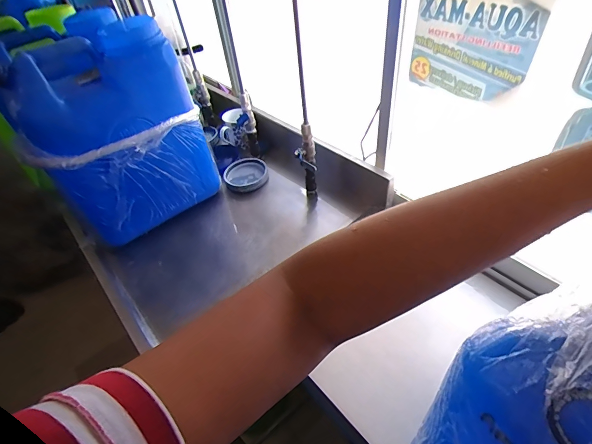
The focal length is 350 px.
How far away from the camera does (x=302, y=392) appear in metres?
1.150

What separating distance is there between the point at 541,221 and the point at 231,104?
3.667 ft

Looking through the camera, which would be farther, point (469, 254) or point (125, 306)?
point (125, 306)

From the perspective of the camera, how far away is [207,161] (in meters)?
0.844

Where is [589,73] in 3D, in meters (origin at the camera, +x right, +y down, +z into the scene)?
(0.376, -0.190, 0.448)

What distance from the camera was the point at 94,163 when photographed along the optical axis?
0.668 meters

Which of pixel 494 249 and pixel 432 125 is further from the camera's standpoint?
pixel 432 125

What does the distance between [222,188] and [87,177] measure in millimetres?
330

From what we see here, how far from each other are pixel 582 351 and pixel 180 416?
0.770 feet

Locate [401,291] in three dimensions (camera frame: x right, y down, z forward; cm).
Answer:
(7.6, 5.1, 25.0)

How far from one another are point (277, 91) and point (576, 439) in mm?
1191

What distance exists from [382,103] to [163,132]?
454mm

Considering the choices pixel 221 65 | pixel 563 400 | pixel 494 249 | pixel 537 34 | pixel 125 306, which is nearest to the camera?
pixel 563 400

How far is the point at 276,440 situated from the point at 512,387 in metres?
1.252

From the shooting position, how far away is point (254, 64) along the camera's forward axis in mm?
1085

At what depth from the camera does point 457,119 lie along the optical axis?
0.716 m

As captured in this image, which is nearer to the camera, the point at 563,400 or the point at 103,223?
the point at 563,400

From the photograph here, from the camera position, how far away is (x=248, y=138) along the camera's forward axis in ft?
3.365

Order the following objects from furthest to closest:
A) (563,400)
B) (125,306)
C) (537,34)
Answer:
(125,306)
(537,34)
(563,400)

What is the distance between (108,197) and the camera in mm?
738

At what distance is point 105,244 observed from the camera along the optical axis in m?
0.821

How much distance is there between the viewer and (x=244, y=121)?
89.5cm

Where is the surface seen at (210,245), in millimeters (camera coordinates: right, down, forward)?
(-201, 56, 808)
